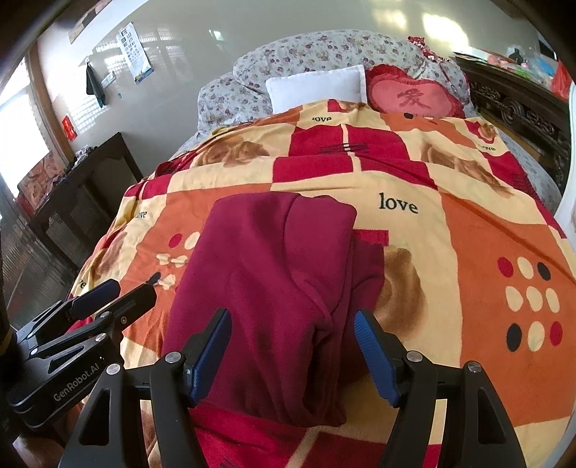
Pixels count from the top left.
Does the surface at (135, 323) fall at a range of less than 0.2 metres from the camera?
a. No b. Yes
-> a
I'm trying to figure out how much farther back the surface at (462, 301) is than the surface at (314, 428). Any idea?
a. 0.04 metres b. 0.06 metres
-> a
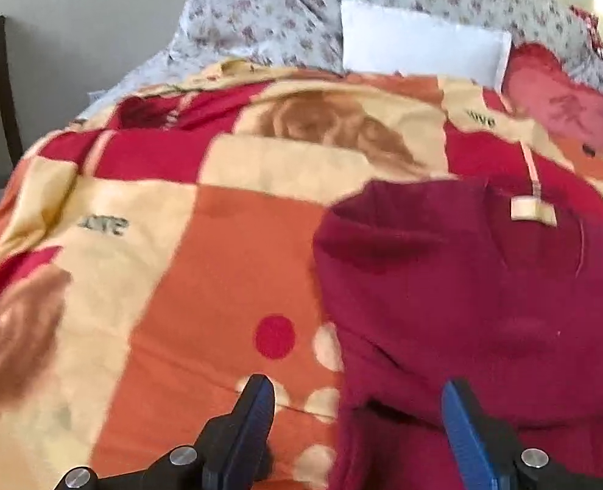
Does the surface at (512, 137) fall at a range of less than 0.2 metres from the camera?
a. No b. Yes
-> a
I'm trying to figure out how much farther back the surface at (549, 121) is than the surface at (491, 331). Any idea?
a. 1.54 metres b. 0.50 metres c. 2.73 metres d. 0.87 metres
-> b
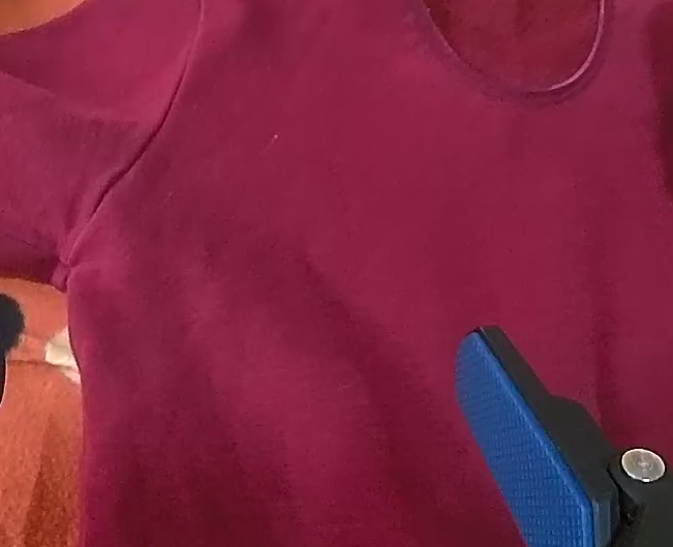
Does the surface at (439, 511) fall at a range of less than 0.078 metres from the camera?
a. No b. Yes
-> a
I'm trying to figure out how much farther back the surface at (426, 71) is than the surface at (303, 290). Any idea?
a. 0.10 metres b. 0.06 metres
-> b
